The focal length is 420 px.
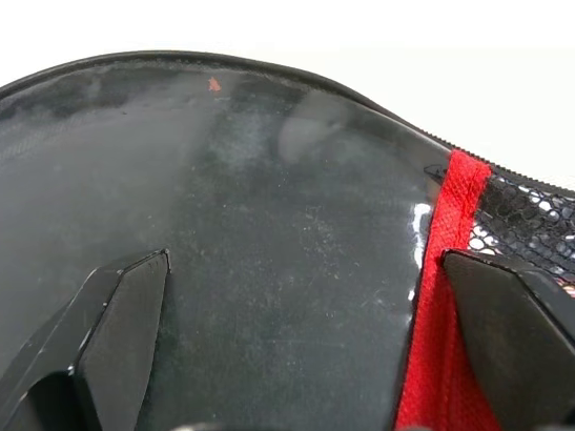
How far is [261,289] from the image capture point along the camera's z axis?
0.346 feet

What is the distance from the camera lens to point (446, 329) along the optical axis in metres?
0.10

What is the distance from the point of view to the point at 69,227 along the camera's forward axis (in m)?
0.12

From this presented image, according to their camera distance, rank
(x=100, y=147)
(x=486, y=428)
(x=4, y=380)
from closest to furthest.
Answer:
(x=4, y=380)
(x=486, y=428)
(x=100, y=147)

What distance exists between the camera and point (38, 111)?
0.14 meters

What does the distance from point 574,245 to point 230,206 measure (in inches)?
3.53

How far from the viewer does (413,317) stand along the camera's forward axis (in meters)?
0.10

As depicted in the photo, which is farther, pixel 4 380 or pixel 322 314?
pixel 322 314

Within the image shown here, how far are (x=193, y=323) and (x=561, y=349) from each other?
0.07 m

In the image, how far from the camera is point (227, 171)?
0.421 feet

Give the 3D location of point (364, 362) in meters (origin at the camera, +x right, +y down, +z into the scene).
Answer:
(0.018, 0.034, 0.097)

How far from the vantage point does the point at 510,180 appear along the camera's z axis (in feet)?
0.37

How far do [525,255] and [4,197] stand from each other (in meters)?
0.15

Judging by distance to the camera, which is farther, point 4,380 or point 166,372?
point 166,372

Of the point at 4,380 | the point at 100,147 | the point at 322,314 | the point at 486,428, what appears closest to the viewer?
the point at 4,380

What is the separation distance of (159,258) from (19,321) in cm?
3.8

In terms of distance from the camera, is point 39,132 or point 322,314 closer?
point 322,314

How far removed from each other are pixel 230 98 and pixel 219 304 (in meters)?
0.07

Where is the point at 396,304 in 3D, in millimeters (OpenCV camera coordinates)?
(27, 22, 102)

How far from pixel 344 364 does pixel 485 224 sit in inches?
2.07

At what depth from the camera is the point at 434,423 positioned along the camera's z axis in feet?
0.28

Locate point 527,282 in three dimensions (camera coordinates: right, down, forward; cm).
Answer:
(4.4, 1.2, 7.7)

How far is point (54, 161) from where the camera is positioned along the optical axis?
0.428 feet
